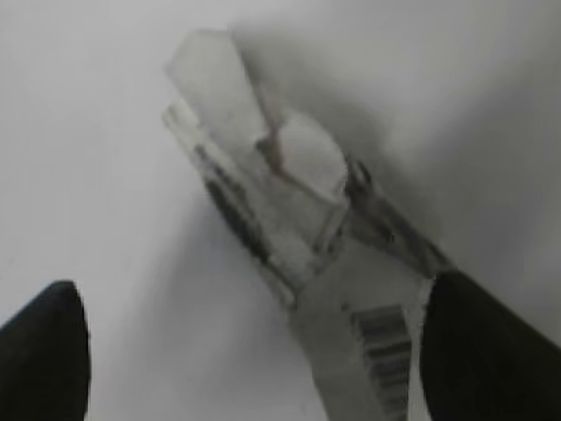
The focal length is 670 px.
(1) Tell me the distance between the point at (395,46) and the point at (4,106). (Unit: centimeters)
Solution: Roughly 9.2 centimeters.
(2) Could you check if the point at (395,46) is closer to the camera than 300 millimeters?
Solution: Yes.
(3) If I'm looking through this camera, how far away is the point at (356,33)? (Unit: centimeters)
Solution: Roughly 14.7 centimeters.
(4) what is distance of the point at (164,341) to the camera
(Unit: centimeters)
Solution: Roughly 17.6 centimeters.
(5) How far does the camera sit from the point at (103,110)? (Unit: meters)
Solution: Roughly 0.156 meters.
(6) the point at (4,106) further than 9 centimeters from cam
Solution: Yes.
